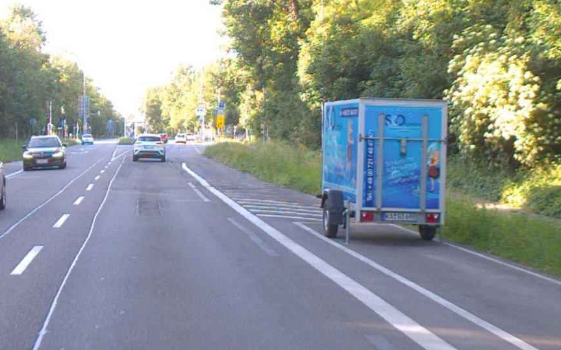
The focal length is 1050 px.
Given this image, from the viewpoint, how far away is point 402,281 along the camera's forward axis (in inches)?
455

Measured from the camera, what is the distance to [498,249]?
15.5 metres

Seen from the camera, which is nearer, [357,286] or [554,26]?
[357,286]

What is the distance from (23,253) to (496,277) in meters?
5.91

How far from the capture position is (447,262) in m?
13.7

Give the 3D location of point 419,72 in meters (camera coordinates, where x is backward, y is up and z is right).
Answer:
(-34.69, 3.21, 4.50)

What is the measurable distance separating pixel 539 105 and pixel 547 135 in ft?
2.49

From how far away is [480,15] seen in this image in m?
32.4

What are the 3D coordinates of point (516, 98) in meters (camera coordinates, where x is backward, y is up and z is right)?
(-27.25, 1.87, 5.93)

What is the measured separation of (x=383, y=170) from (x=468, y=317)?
657 centimetres

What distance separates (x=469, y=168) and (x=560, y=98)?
3388 millimetres

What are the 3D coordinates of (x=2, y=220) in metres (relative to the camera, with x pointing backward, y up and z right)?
(-18.36, -0.79, -4.94)

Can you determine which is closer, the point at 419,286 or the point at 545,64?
the point at 419,286

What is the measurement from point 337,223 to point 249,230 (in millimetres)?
1527

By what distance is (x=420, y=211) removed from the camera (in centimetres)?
1595

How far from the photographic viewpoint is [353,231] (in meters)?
16.1

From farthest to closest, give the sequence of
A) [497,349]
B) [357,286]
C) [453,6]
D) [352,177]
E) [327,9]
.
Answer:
[327,9], [453,6], [352,177], [357,286], [497,349]

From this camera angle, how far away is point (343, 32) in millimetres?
45115

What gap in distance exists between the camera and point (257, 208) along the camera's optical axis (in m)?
22.7

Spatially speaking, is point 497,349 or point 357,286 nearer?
point 497,349

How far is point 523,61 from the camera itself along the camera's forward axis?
27066 millimetres

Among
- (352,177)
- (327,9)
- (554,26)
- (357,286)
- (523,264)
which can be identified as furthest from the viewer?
(327,9)

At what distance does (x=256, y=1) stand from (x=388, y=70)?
2801cm
